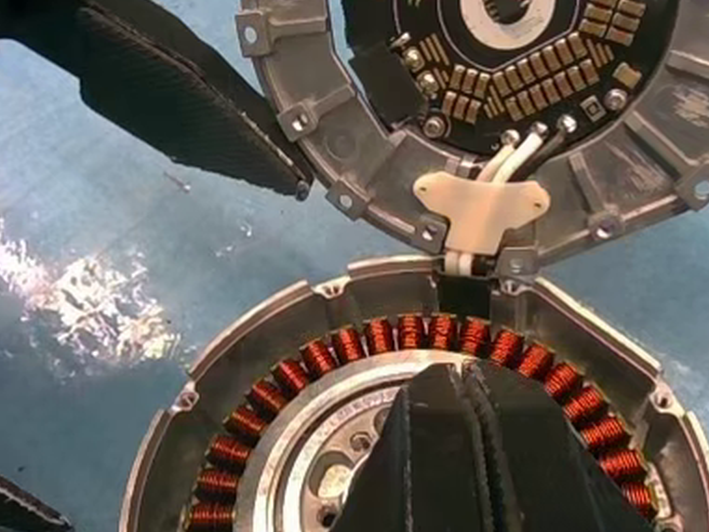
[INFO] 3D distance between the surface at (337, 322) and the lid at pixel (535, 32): 63 mm.
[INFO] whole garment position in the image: Not in this picture.
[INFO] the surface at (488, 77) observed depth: 132 mm.
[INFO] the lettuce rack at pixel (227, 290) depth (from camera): Not in this picture.
